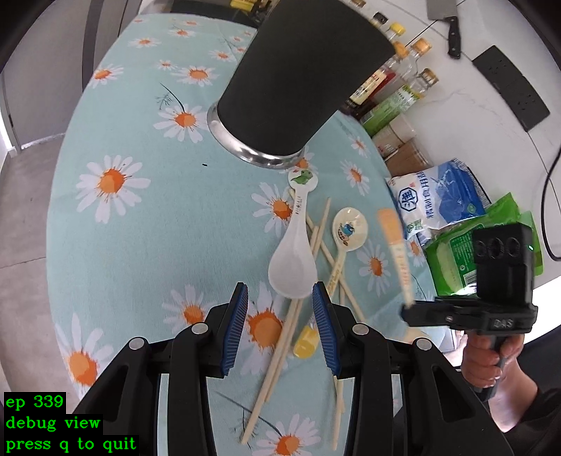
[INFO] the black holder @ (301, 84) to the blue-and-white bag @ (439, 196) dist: 0.302 meters
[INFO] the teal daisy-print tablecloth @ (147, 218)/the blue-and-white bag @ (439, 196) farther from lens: the blue-and-white bag
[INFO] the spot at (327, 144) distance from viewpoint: 0.287 meters
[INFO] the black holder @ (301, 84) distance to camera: 0.132 meters
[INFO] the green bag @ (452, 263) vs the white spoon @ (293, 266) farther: the green bag
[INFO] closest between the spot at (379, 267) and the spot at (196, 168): the spot at (196, 168)
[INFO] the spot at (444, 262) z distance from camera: 0.302 meters
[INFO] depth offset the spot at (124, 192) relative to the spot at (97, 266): 0.026 meters
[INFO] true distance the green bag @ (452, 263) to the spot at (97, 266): 0.459 meters
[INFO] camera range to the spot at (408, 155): 0.318 meters
